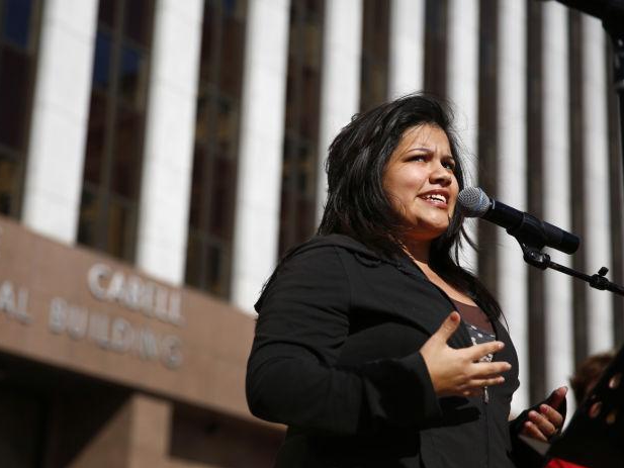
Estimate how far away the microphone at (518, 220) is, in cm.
340.8
